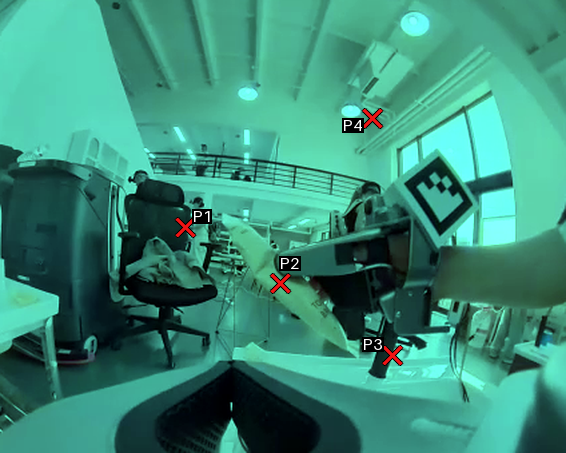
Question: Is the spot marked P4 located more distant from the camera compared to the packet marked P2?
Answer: yes

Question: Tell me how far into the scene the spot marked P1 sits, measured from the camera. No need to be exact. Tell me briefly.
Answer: Maybe 1.41 metres.

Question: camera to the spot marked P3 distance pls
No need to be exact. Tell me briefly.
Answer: It's about 0.41 metres away.

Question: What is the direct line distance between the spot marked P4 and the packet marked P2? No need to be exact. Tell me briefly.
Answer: 7.92 metres or so.

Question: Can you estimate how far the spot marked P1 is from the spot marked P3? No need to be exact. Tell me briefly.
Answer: They're about 1.44 metres apart.

